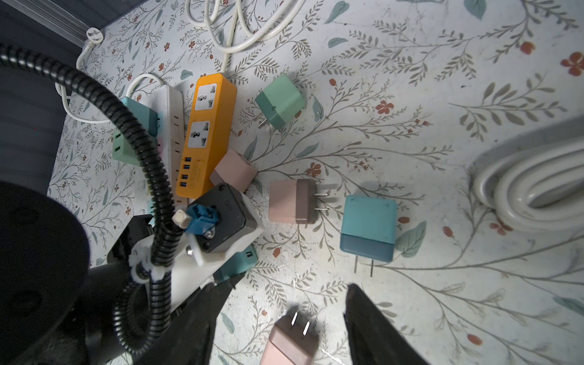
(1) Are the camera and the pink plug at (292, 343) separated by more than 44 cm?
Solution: No
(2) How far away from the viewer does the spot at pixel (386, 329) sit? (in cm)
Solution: Approximately 6.7 cm
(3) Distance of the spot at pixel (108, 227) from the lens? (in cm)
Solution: Approximately 37.7 cm
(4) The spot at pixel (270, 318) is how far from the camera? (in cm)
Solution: Approximately 21.8 cm
